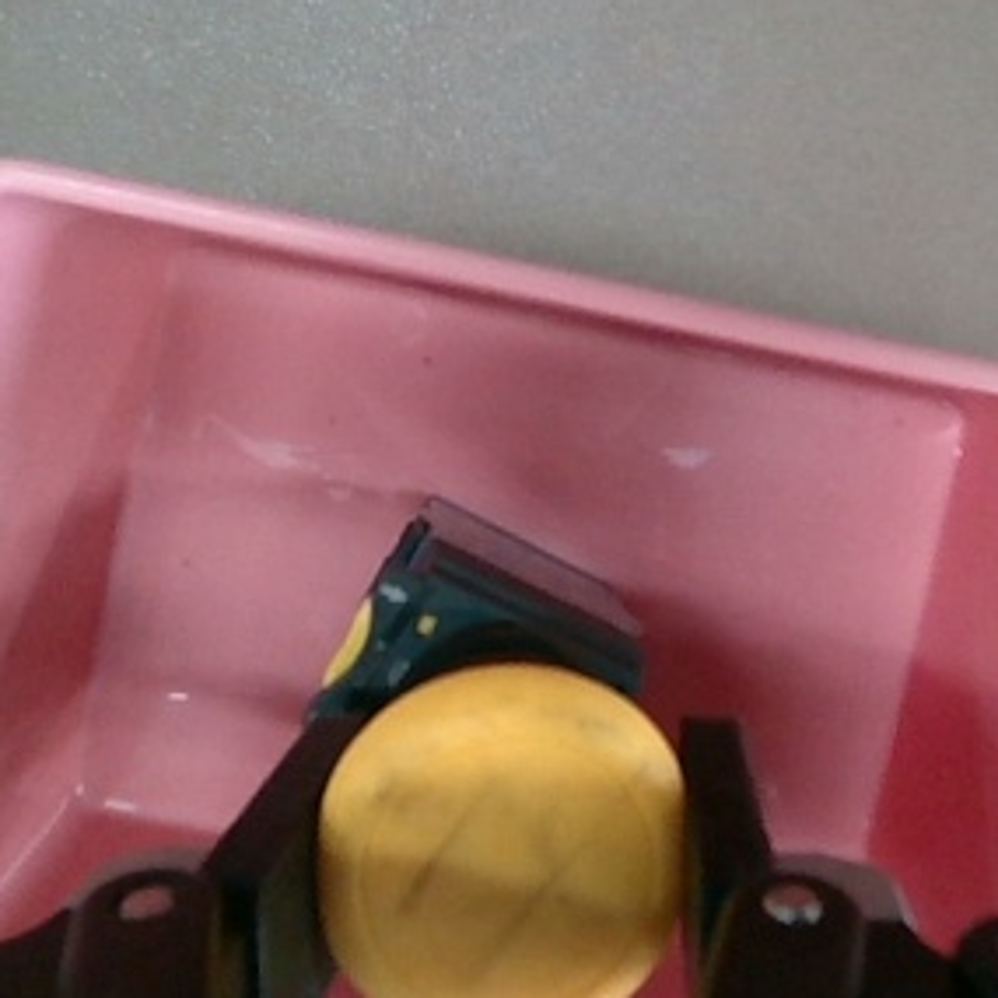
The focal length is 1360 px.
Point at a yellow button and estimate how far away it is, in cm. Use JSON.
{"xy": [506, 810], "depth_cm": 13.1}
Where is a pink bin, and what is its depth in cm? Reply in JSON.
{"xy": [947, 572], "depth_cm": 21.4}
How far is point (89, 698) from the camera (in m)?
0.21
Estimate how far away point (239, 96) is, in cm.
20.3
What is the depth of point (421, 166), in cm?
20.6
